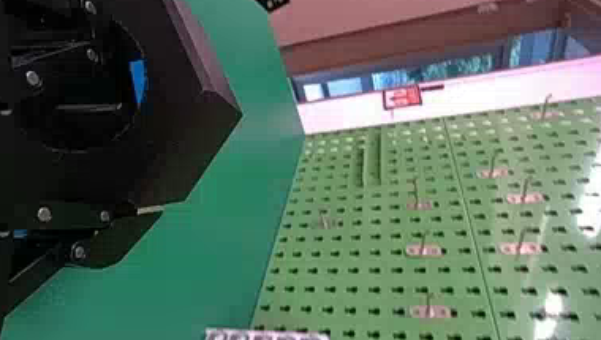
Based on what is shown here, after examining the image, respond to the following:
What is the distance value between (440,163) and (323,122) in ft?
2.213

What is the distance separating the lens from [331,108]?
166.8 cm

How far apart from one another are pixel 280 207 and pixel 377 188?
0.944 feet

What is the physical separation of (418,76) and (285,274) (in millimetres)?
3796

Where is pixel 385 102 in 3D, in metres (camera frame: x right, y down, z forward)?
(0.392, -0.316, 1.586)

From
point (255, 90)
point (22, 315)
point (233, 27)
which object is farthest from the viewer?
point (255, 90)

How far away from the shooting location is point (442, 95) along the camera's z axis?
149.9 cm

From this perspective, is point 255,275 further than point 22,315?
Yes

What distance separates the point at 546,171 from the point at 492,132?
218 mm

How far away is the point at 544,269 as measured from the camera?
686 millimetres

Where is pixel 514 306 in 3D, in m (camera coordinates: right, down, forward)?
(0.409, 0.260, 0.647)

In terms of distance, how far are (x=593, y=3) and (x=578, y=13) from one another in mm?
190

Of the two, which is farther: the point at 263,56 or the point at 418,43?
the point at 418,43

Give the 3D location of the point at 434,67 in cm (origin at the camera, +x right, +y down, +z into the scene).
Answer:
(157.8, -121.7, 401.9)

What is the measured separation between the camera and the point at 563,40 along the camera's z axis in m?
3.252

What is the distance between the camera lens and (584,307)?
2.013 feet

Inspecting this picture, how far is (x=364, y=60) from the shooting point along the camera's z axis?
273.1 centimetres

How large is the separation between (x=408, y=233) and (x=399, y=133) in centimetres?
44.4

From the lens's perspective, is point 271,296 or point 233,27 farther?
point 233,27

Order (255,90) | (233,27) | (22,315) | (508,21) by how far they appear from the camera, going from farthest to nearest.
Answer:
(508,21)
(255,90)
(233,27)
(22,315)

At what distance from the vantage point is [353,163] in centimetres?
112.0

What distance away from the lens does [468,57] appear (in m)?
3.896

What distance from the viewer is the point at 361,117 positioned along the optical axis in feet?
5.021
